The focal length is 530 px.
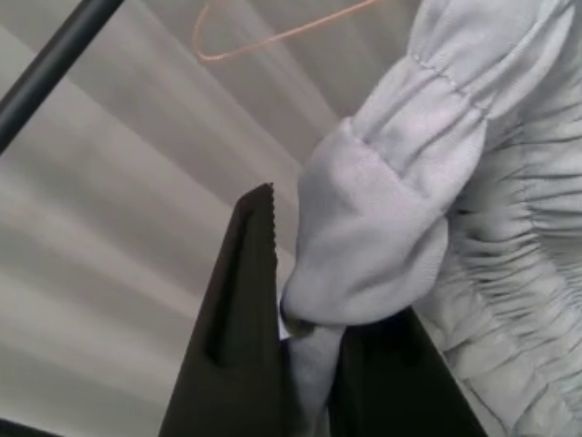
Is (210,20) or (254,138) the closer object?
(210,20)

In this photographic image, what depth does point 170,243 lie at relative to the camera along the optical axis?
49.07 inches

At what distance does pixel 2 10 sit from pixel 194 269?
2.342ft

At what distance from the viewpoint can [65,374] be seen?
1.197 metres

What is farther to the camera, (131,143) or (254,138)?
(254,138)

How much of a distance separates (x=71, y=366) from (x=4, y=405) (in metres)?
0.168

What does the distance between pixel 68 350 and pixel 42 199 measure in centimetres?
38.8

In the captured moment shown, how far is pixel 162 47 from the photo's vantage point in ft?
3.465

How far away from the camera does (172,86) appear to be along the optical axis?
1107 millimetres

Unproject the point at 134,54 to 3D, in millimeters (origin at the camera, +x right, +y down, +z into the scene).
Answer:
(-316, -332, 1032)

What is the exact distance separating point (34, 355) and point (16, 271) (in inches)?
8.82

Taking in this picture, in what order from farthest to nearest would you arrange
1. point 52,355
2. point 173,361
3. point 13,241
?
1. point 173,361
2. point 52,355
3. point 13,241

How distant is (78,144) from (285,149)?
1.722ft

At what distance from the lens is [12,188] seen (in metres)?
0.964

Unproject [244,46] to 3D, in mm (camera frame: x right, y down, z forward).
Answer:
(-105, -389, 1173)

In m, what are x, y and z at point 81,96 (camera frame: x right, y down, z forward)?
(-0.411, -0.240, 0.993)

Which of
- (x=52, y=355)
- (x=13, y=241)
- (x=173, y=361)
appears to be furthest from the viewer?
(x=173, y=361)

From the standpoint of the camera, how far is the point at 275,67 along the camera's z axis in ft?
4.065

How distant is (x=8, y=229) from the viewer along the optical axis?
3.260 ft

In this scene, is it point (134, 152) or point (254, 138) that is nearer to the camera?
point (134, 152)

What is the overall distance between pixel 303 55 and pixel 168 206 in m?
0.491

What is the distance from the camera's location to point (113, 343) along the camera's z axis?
4.097 ft

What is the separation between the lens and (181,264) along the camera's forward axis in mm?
1282
